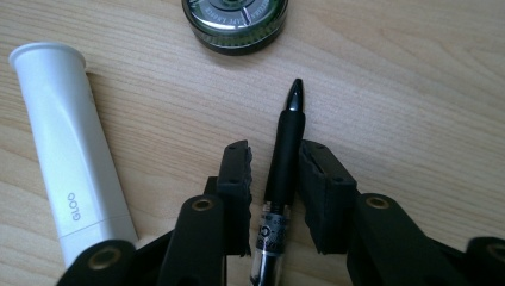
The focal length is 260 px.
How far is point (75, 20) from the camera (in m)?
0.135
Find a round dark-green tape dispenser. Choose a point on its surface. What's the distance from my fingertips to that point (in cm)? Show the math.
Where the fingertips would meet: pixel (272, 157), depth ≈ 11.2 cm
Round dark-green tape dispenser: pixel (235, 24), depth ≈ 11.3 cm
Forward = object depth − fingertip depth = 11.3 − 11.2 = 0.1 cm
Right of the fingertips ≈ -1.6 cm
Down from the fingertips ≈ -5.8 cm
Straight-line distance = √(forward² + right² + down²) = √(0.1² + (-1.6)² + (-5.8)²) = 6.0 cm
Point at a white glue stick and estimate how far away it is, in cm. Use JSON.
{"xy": [64, 143], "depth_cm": 9.9}
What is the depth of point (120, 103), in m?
0.124
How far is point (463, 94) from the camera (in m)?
0.116
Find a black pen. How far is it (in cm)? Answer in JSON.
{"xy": [286, 148], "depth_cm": 8.7}
